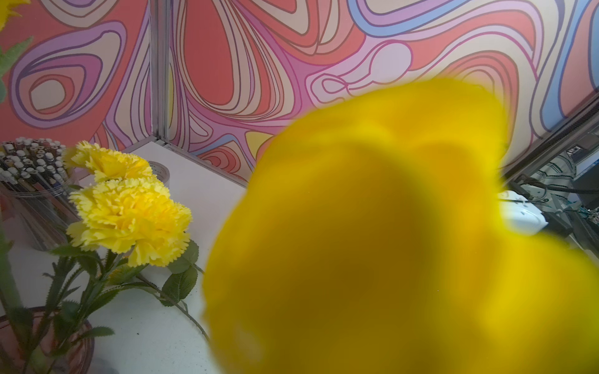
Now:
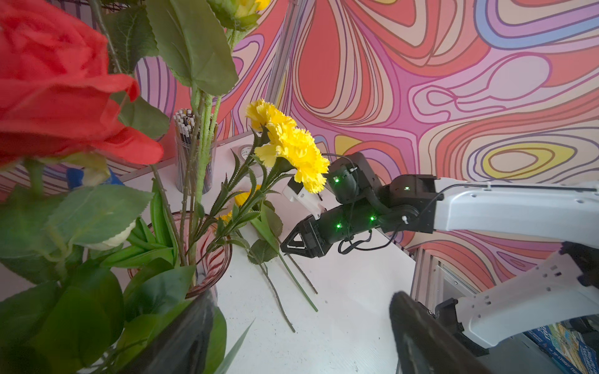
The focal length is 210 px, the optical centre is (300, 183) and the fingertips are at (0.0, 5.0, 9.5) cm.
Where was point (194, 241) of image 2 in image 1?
[31, 350]
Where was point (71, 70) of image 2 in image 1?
out of view
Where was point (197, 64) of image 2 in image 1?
out of view
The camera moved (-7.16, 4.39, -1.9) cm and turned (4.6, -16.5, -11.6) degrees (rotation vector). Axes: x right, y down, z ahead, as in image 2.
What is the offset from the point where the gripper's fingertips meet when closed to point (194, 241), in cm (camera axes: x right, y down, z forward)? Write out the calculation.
Same point in image 1: (31, 350)
Lens distortion: small
With the camera's turn undone = (31, 350) rotated by (-4.6, 16.5, 11.6) degrees = (121, 288)
Parallax in x = 121 - 194 = -73 px
Pixels from centre = 121 - 300 = -179 px
Depth = (focal length · move right - pixels from centre · move ahead) / parallax = (210 · (-7.16) - (-179) · (-1.9)) / (-73) = (-1503.6 - 340.1) / (-73) = -1843.7 / (-73) = 25.3 cm
Right of the camera ≈ -12.9 cm
Down from the camera ≈ 6.5 cm
From the fingertips = (right, down, depth) - fingertips = (-12.9, 6.5, 25.3) - (0.0, 5.0, 9.5) = (-12.9, 1.5, 15.8) cm
Between the fingers? no
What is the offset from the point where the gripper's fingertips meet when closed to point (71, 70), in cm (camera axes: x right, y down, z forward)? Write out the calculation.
Same point in image 1: out of view, so can't triangulate
Depth by eye ≈ 7.7 cm
Right of the camera ≈ -8.4 cm
Down from the camera ≈ -3.9 cm
From the fingertips = (right, down, depth) - fingertips = (-8.4, -3.9, 7.7) - (0.0, 5.0, 9.5) = (-8.4, -8.9, -1.8) cm
Between the fingers? no
